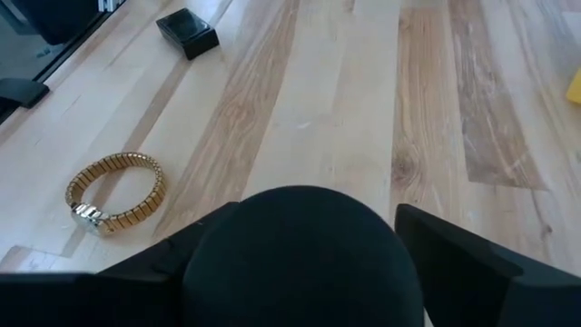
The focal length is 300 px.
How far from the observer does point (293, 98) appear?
226 millimetres

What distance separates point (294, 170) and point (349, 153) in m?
0.037

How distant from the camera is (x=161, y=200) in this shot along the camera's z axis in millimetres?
184

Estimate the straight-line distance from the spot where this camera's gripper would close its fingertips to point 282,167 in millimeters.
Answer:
85

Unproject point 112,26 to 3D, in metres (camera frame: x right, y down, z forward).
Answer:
(-0.198, -0.154, 0.323)

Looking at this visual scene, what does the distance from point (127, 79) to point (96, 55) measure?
0.064 meters

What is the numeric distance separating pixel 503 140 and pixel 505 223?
0.058m

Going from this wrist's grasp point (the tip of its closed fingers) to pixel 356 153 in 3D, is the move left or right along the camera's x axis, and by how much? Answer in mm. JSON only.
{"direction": "right", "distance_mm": 31}

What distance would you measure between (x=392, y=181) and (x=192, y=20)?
23.8 centimetres

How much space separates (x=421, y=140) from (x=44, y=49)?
5.022ft

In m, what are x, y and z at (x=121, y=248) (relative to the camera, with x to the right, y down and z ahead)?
(-0.100, 0.048, 0.172)

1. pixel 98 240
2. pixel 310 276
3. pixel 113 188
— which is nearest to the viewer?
pixel 310 276

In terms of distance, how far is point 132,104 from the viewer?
0.245 m

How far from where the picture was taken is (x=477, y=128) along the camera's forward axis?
0.623ft

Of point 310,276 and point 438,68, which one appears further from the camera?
point 438,68

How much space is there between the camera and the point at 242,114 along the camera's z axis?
0.222 meters

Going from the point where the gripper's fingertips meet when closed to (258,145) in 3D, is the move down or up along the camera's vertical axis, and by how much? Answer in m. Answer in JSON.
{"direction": "up", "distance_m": 0.032}

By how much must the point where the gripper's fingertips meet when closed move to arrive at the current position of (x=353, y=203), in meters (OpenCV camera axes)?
(0.003, -0.011, -0.045)

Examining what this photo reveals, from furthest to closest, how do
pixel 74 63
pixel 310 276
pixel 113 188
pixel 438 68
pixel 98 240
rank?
pixel 74 63 > pixel 438 68 > pixel 113 188 > pixel 98 240 > pixel 310 276

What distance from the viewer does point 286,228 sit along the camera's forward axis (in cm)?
6.1

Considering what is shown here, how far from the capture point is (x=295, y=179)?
0.605 ft

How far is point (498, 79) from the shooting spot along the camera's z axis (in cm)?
21.2

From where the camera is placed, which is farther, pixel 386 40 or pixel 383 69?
pixel 386 40

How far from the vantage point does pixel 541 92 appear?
0.201 m

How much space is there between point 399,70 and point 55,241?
10.39 inches

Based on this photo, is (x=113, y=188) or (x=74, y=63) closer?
(x=113, y=188)

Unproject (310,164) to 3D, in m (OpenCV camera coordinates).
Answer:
(0.012, -0.001, 0.190)
